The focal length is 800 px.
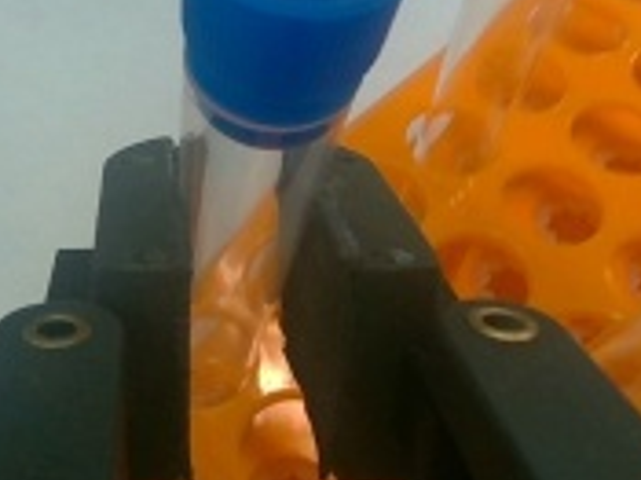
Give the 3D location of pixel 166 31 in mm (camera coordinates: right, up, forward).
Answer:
(-50, 67, 249)

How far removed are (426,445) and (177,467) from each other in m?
0.03

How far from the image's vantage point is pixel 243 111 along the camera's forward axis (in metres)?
0.07

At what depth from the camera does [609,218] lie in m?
0.15

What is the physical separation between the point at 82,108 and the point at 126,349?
0.17 meters

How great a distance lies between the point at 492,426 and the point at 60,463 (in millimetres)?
33

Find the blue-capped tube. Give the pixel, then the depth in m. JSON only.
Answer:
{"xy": [280, 53], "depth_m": 0.062}

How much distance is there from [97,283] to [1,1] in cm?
21.3

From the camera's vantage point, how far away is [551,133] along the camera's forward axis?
16.5 cm

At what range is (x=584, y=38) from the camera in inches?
7.31

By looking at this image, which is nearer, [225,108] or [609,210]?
[225,108]

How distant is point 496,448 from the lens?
0.213 ft

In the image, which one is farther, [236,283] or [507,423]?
[236,283]

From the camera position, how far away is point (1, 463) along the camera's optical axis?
56 millimetres

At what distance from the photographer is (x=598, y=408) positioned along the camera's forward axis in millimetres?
68

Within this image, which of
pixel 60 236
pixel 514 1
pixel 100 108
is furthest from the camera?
pixel 100 108

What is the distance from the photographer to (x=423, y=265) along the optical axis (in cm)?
8.1

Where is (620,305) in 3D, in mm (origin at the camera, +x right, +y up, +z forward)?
(49, -11, 145)
